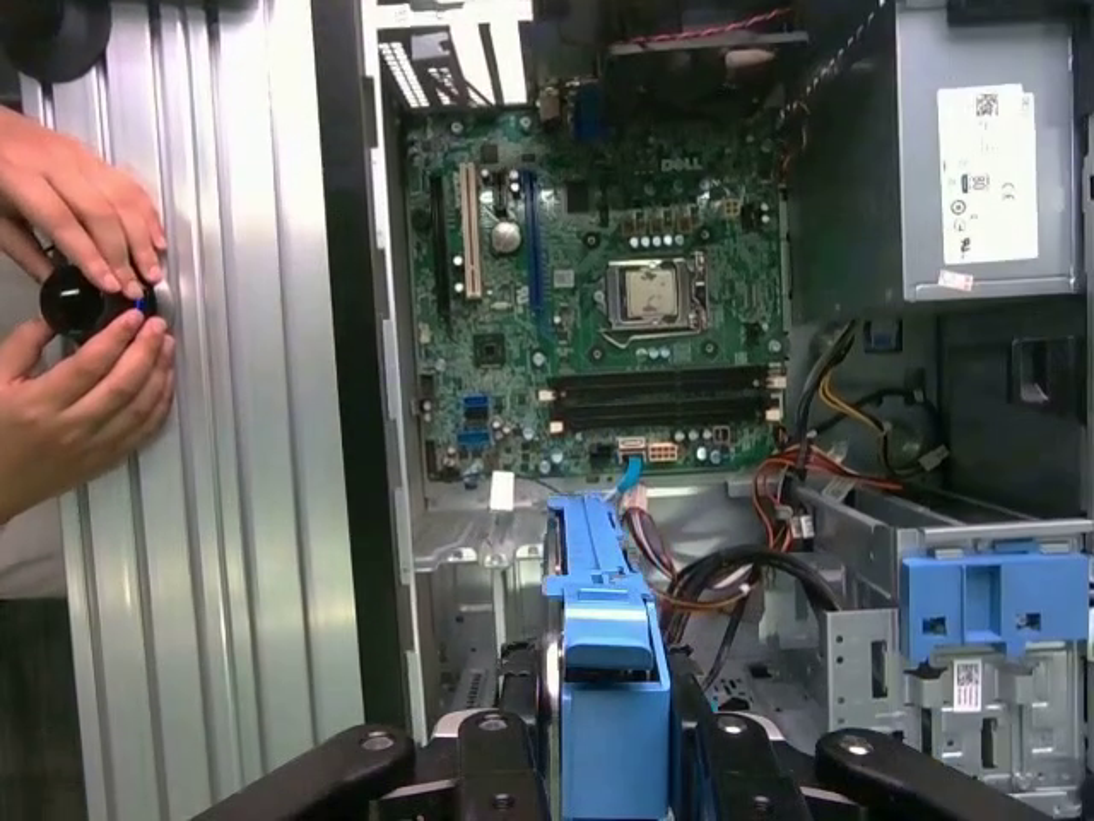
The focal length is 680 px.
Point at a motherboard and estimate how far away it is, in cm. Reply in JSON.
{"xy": [599, 272], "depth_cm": 44.7}
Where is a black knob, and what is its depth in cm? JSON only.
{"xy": [77, 308], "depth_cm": 41.9}
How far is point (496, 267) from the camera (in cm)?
44.7
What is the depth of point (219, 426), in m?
0.48
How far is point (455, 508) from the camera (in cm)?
46.4
